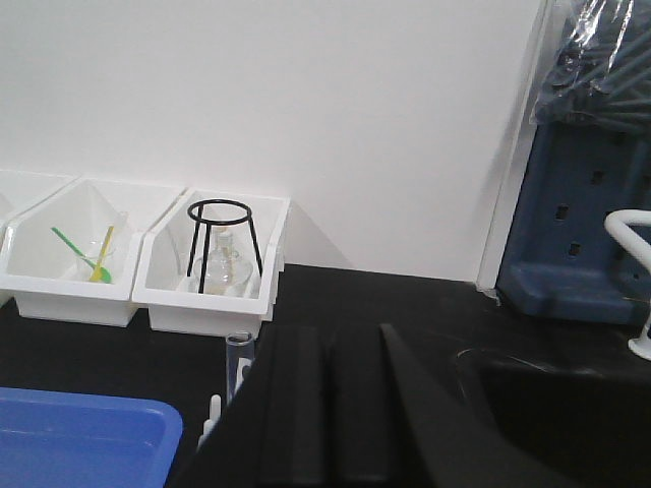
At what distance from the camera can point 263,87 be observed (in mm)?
705

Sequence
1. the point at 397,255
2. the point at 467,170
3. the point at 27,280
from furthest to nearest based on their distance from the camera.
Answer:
the point at 397,255 → the point at 467,170 → the point at 27,280

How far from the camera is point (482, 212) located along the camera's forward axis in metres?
0.769

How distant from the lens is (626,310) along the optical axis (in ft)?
2.282

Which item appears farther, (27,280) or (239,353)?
(27,280)

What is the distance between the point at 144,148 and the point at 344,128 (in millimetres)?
294

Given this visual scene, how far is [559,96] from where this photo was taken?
23.96 inches

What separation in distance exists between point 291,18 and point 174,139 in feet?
0.784

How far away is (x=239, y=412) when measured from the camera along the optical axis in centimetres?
8.1

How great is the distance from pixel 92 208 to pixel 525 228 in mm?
643

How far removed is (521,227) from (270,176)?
37.8 cm

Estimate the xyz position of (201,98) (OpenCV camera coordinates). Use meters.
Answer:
(-0.174, -0.186, 0.713)

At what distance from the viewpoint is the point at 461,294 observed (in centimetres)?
77.2

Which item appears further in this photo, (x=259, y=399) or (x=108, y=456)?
(x=108, y=456)

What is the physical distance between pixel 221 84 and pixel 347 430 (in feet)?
2.242

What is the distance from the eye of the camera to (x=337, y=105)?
711mm

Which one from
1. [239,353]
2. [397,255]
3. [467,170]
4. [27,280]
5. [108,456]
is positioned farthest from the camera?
[397,255]

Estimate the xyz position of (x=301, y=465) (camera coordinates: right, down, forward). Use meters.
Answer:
(-0.003, 0.031, 0.068)

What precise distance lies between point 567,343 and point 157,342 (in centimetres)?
52.5

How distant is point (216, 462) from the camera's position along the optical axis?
0.067 meters

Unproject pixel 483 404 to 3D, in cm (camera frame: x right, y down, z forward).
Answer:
(17.1, 18.9, 55.4)

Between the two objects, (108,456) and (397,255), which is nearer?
(108,456)

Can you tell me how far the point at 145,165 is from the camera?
754mm
